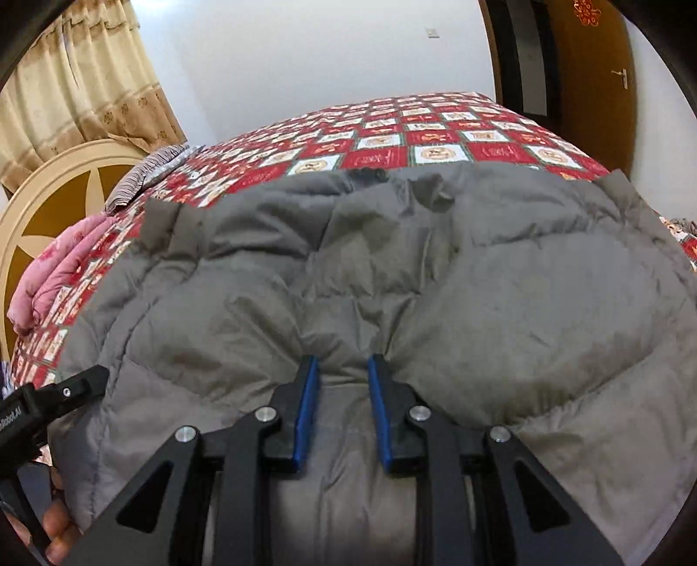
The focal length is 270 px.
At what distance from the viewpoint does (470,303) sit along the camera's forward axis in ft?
0.34

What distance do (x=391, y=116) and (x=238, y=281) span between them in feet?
2.13

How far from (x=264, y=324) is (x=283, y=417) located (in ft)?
0.20

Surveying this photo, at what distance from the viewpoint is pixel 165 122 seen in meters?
1.26

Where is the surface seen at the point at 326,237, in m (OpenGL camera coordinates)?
(-0.009, 0.037, -0.162)

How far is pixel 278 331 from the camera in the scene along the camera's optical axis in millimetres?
127

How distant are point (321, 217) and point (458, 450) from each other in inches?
5.70

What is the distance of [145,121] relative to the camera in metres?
1.10

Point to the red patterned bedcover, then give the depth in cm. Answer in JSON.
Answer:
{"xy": [436, 139], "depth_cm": 36.0}

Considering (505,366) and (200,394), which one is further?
(200,394)

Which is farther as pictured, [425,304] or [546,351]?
[425,304]

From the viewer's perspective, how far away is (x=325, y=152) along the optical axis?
1.356 ft

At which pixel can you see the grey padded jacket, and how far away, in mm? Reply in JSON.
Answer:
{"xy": [349, 270], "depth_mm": 148}

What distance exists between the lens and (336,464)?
8.6cm

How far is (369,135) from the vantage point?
44.7 centimetres

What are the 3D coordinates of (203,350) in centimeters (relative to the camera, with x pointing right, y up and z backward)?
(-6.9, -2.7, -12.0)

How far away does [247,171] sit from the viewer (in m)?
0.45

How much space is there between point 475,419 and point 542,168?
33.3 cm

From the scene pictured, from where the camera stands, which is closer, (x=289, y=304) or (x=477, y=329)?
(x=477, y=329)
